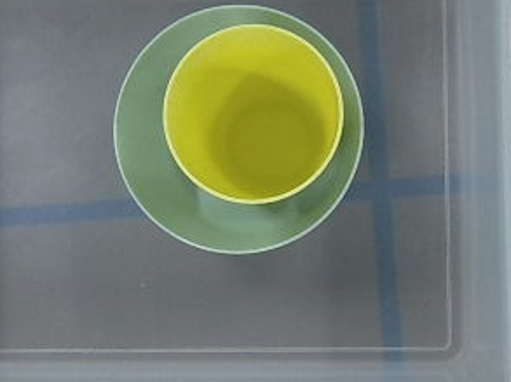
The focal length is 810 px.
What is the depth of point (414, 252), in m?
0.422
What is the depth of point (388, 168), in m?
0.425
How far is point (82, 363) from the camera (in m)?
0.428
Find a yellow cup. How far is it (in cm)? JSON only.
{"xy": [252, 98], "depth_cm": 41.2}
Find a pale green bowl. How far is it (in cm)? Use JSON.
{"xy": [211, 224], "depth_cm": 39.6}
